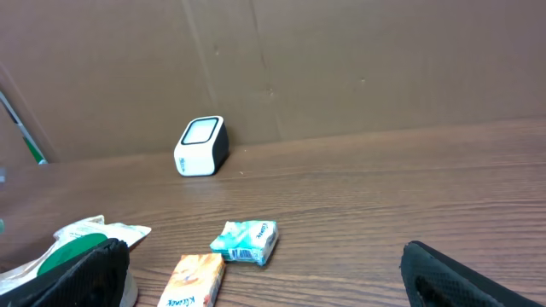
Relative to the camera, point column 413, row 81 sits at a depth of 53.0 cm.
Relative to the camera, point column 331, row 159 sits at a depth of 52.3 cm.
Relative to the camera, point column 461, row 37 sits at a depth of 48.0 cm.
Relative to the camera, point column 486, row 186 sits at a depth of 36.9 cm.
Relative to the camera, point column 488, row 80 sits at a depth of 50.1 cm.
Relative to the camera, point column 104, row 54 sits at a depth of 66.8 cm.
